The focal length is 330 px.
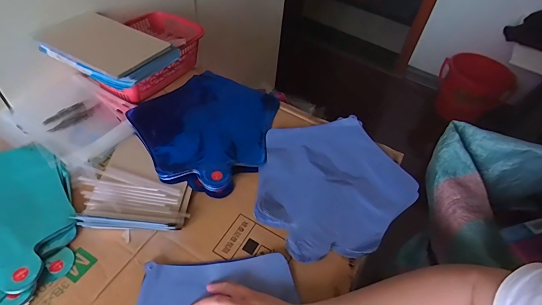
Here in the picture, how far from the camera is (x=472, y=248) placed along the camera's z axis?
1.493 ft

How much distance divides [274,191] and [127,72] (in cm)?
27.8

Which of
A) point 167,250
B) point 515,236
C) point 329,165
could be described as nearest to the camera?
point 167,250

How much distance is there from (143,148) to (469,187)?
52.5 centimetres

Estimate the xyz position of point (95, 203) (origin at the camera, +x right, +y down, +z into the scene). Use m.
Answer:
(-0.235, 0.068, 0.444)

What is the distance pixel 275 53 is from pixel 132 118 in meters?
0.918

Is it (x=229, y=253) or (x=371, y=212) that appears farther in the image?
(x=371, y=212)

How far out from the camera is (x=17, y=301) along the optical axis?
35.9cm

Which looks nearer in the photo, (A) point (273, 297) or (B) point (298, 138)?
(A) point (273, 297)

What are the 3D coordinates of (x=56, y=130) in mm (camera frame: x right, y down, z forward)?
(-341, -35, 525)

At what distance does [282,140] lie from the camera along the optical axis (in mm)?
547

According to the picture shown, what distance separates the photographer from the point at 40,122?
0.537 meters

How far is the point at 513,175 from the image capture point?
58.5cm

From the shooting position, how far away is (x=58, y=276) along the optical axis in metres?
0.387

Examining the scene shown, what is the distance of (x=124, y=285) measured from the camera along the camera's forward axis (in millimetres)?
386

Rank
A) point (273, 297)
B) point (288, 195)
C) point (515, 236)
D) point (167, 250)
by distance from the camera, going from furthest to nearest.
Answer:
point (515, 236), point (288, 195), point (167, 250), point (273, 297)

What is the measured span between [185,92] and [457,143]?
492 millimetres

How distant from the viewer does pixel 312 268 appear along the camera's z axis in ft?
1.385

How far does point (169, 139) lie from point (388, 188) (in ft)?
1.157

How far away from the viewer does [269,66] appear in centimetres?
138.2

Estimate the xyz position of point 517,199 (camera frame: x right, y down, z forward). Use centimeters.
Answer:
(45.4, 8.6, 60.9)

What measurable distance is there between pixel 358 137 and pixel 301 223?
208mm

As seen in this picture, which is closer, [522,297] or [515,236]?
[522,297]
